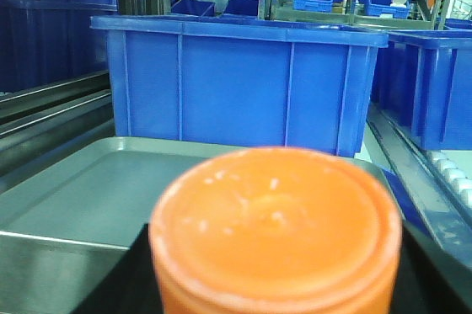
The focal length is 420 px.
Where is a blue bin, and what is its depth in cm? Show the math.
Location: (283, 82)
Opposite edges: (109, 69), (369, 93)
Span in pixels = sqrt((369 - 109)**2 + (93 - 69)**2) = 261 px
Real span ~ 32.6 cm
Depth = focal length * real span / span in pixels = 420 * 32.6 / 261 = 52.5 cm
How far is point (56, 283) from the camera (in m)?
0.302
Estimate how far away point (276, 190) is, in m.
0.086
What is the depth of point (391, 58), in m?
0.801
